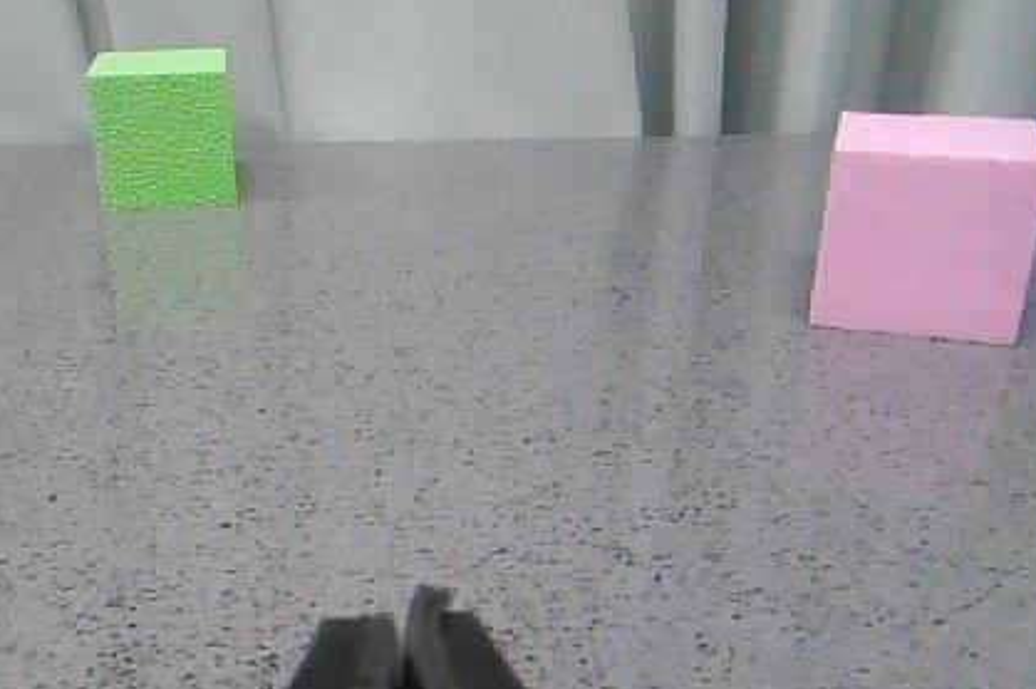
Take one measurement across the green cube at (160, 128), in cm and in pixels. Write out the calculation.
Actual span: about 6.0 cm
Opposite edges: (95, 132), (231, 124)
Span in the image = sqrt((231 - 95)^2 + (132 - 124)^2) = 136 px
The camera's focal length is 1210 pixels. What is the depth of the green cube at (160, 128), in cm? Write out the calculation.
Depth = focal length * actual span / span in the image = 1210 * 6.0 / 136 = 53.4 cm
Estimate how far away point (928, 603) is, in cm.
26.3
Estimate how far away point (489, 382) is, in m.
0.373
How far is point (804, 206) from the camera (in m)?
0.541
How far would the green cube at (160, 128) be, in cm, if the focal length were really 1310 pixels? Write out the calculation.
Depth = focal length * actual span / span in the image = 1310 * 6.0 / 136 = 57.8 cm
